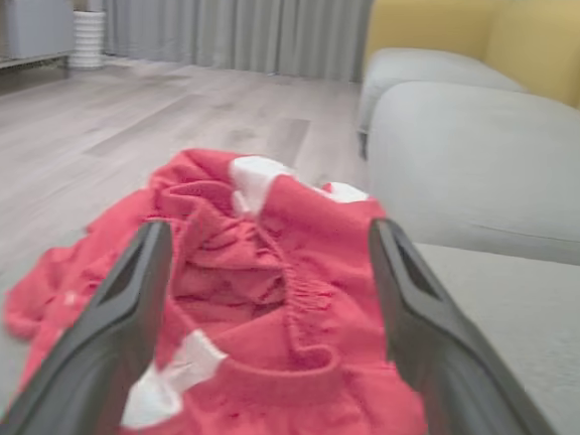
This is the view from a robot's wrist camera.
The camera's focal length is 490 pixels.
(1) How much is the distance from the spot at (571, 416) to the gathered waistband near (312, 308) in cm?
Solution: 14.7 cm
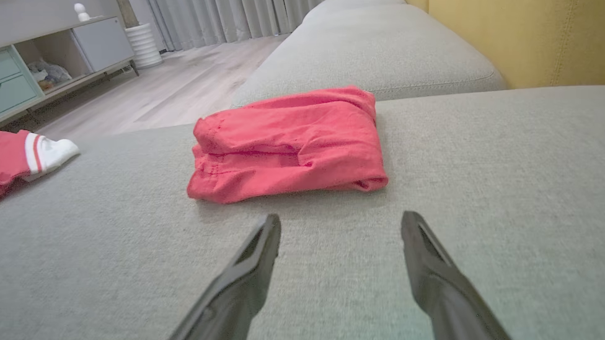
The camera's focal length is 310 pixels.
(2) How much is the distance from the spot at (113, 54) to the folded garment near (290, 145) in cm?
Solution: 301.4 cm
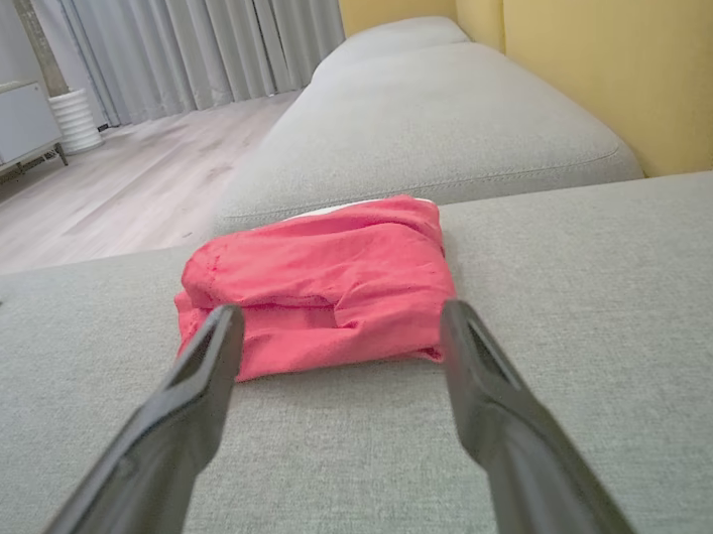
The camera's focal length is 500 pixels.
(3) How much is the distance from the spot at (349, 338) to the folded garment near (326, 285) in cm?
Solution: 3.3 cm
